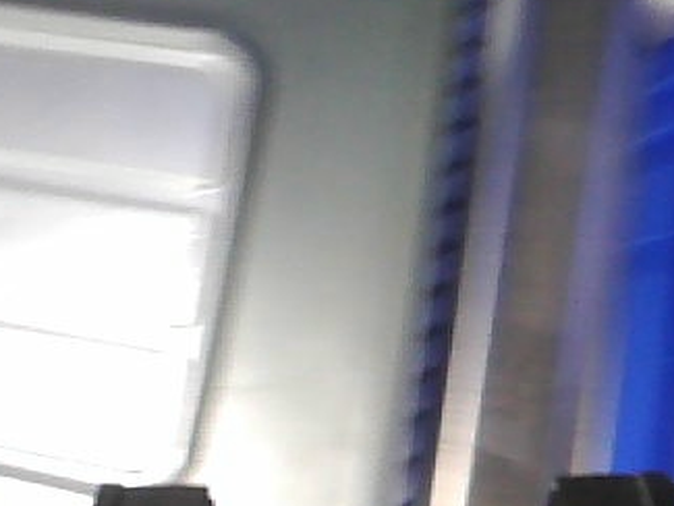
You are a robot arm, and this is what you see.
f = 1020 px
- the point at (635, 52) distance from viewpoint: 29.3 cm
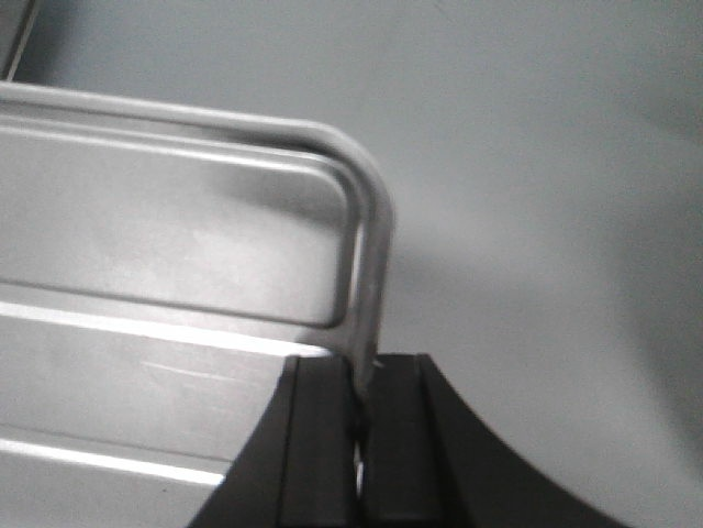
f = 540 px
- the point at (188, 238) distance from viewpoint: 13.3 cm
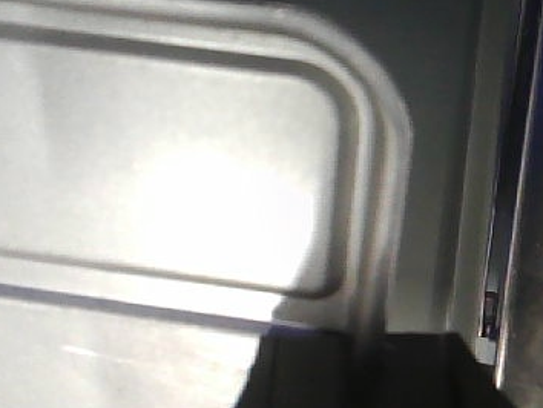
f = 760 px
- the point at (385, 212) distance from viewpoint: 11.6 cm
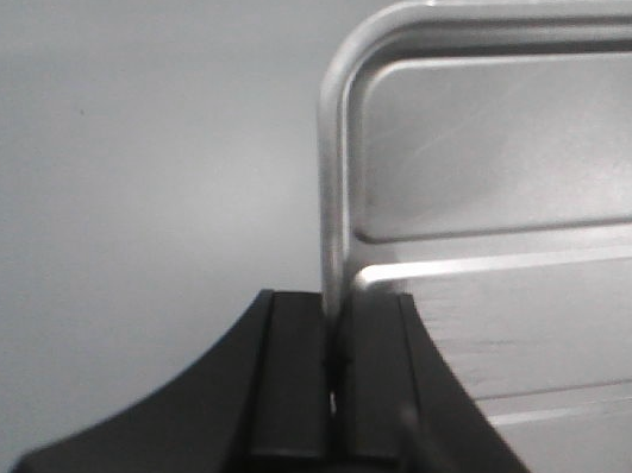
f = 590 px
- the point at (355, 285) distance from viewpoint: 12.2 cm
